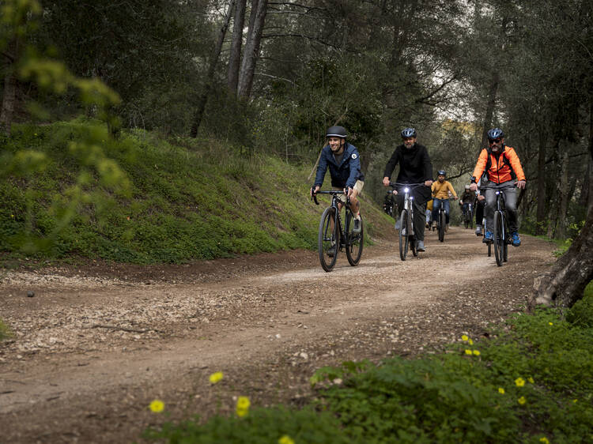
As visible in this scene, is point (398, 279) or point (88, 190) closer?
point (88, 190)

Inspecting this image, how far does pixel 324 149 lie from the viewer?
29.4 feet

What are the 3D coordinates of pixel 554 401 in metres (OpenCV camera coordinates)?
(1.78, 1.24, 3.56)

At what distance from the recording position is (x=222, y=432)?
219 centimetres

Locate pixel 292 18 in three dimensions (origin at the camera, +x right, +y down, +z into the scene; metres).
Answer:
(-0.20, -11.49, 29.19)

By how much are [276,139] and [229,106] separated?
233 centimetres

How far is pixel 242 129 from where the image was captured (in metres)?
14.5

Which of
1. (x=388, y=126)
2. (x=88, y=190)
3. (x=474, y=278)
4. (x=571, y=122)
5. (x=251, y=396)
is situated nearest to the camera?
(x=88, y=190)

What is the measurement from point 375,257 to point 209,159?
4.92m

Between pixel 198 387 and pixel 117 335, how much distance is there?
67.9 inches

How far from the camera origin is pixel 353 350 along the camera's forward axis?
13.0 ft

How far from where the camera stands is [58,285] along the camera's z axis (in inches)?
259

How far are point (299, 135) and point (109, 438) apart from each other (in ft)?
53.6

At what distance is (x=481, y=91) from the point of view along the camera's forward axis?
29.5 m

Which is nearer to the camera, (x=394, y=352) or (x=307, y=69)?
(x=394, y=352)

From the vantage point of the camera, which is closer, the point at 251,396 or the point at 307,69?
the point at 251,396

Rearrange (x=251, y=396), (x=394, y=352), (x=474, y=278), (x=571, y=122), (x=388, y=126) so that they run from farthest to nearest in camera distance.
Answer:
(x=388, y=126) → (x=571, y=122) → (x=474, y=278) → (x=394, y=352) → (x=251, y=396)

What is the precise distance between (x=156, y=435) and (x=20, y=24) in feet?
5.87

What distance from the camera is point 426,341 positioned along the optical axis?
4246 millimetres

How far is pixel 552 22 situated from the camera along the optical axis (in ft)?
48.6

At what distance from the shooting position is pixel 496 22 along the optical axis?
24812 mm

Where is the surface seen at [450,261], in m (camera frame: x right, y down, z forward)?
(3.00, 0.76, 10.10)

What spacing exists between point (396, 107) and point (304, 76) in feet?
26.4
